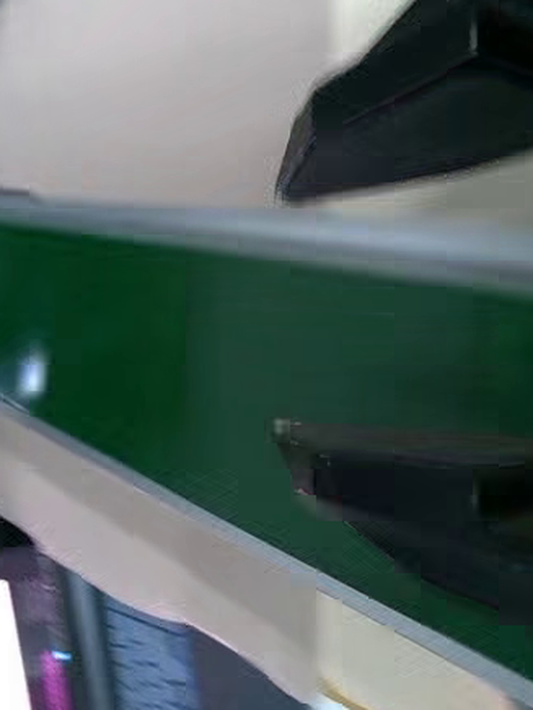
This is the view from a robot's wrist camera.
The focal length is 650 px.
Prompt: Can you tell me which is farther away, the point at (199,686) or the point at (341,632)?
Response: That would be the point at (199,686).

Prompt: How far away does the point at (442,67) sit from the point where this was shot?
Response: Roughly 6.6 cm from the viewpoint.

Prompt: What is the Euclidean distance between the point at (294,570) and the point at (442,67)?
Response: I get 13.1 cm.

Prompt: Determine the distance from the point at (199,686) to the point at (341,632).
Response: I'd say 21.6 cm.

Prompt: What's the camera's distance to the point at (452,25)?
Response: 6.6 cm or so.

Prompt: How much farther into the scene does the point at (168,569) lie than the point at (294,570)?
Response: Estimated 12.8 cm.

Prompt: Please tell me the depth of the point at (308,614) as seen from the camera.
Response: About 23.4 cm.

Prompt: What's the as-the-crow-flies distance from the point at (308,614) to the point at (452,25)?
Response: Best guess: 21.3 cm.

